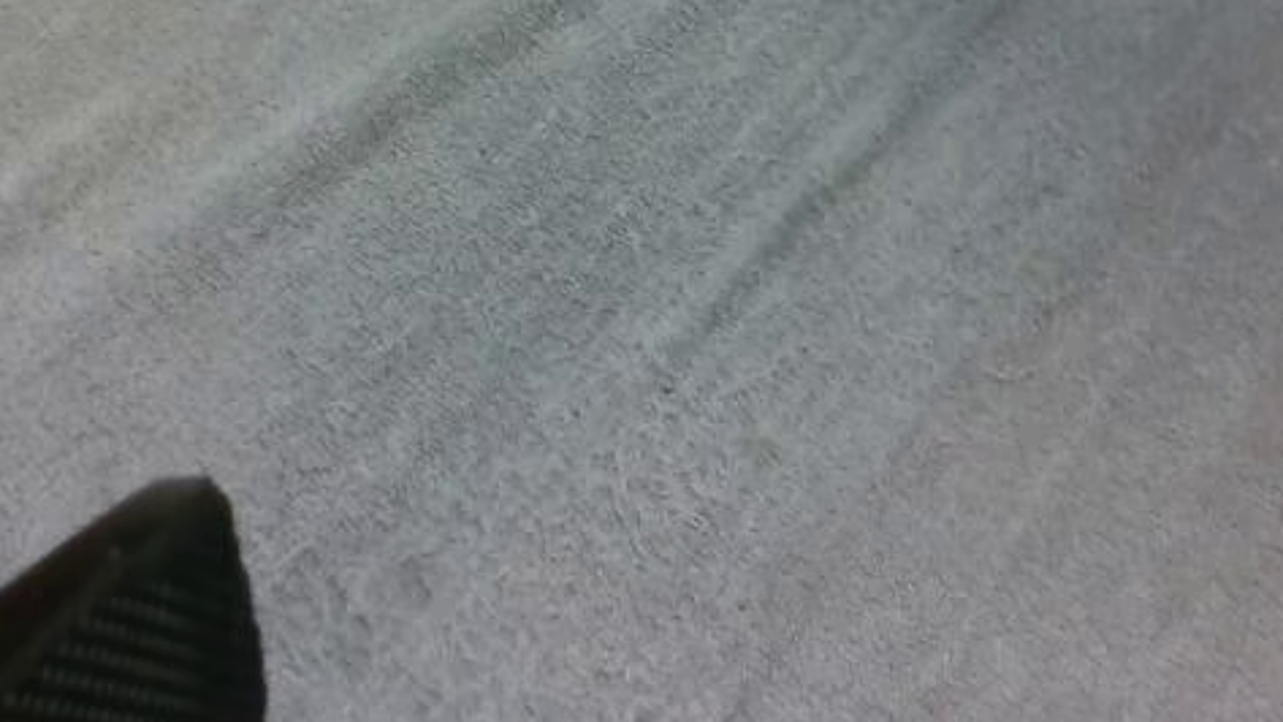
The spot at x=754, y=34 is 0 mm above the tabletop.
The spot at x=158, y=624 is 313 mm above the tabletop.
